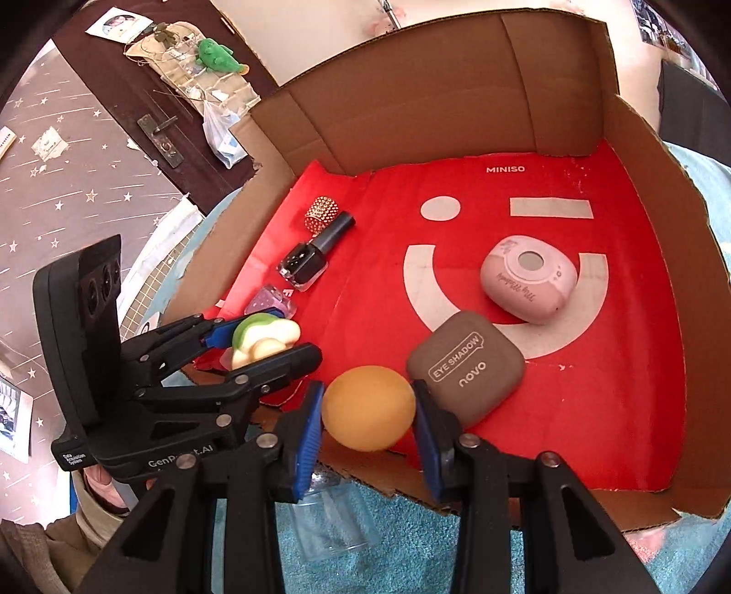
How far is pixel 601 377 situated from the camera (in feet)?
0.310

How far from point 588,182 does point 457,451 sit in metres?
0.221

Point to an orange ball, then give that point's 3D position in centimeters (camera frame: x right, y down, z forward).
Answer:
(368, 407), at (0.1, 4.2, 10.2)

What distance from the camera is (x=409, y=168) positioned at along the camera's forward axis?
0.258 m

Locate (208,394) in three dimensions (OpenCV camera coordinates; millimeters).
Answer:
(-74, 44, 110)

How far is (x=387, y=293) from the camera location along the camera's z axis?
0.182m

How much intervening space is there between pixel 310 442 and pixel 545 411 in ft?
0.341

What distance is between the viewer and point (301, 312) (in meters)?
0.210

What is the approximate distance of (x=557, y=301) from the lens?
10.9cm

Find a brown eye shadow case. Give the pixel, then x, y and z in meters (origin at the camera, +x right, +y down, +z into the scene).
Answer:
[466, 371], at (0.045, 0.032, 0.114)

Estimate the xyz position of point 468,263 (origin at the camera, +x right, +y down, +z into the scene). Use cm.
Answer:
(6.5, -2.2, 16.8)

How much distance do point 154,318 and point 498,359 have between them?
478 millimetres

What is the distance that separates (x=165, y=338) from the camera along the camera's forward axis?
0.159 meters

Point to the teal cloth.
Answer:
(653,566)

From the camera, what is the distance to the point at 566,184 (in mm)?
166

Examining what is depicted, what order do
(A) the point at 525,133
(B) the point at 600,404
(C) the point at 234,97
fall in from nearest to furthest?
(B) the point at 600,404
(A) the point at 525,133
(C) the point at 234,97

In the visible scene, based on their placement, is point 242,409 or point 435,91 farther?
point 435,91

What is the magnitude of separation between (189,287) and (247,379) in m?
0.162

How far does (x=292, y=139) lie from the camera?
0.920 feet

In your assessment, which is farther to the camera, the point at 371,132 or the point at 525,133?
the point at 371,132

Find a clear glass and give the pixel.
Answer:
(332, 521)
